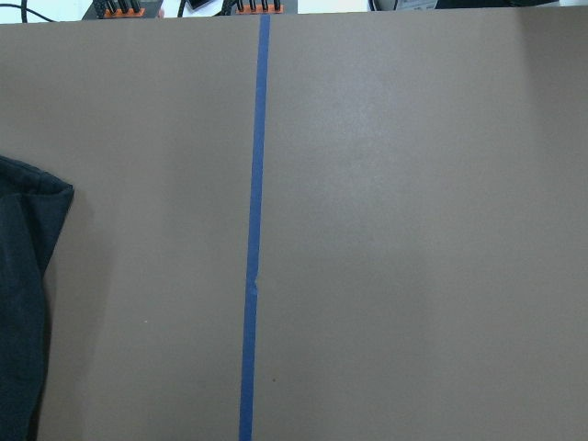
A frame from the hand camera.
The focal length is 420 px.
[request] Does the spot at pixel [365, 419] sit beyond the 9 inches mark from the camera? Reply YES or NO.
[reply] YES
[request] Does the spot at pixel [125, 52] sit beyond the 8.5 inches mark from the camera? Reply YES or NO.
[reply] YES
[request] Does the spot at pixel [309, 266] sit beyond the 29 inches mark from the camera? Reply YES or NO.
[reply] NO
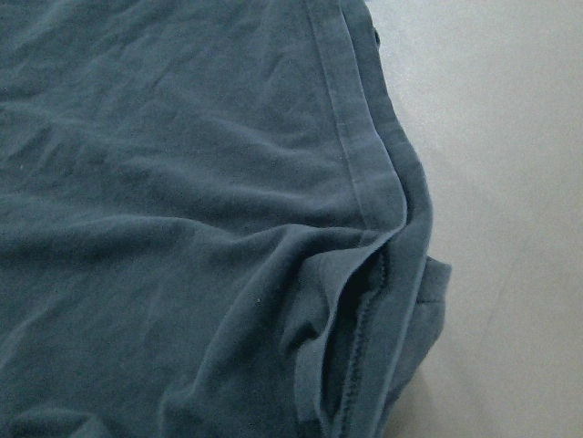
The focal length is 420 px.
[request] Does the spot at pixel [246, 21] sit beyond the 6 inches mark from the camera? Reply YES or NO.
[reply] YES
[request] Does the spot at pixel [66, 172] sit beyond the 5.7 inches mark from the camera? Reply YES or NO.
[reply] YES
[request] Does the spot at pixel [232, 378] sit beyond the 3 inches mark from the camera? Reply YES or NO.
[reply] YES
